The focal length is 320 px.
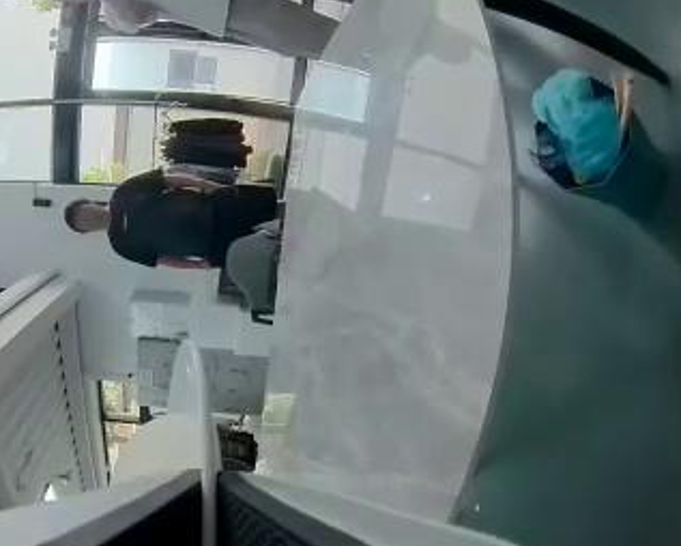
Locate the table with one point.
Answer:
(396, 220)

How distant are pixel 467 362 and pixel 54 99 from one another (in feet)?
13.659

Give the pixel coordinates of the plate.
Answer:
(207, 418)

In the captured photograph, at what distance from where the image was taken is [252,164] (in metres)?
3.428

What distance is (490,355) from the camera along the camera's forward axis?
259mm

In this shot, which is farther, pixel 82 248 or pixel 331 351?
pixel 82 248

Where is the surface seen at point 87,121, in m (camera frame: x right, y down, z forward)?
(-2.526, -1.775, 2.644)

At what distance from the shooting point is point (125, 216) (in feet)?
5.392

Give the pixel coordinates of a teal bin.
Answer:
(587, 127)

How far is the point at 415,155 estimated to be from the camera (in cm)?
37.8

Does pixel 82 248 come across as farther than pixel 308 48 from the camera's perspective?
Yes

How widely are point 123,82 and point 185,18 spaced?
2.446 meters

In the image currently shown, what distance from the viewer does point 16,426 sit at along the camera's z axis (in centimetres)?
179.2

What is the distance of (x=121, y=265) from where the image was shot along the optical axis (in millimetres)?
2998

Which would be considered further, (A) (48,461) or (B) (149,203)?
(A) (48,461)

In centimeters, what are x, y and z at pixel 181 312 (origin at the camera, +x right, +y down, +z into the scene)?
(-160.5, 39.2, 303.0)

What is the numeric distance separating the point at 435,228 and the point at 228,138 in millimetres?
2883

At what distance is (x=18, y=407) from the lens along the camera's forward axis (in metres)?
1.857

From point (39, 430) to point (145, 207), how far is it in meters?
3.028

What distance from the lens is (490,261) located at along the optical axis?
0.893 feet
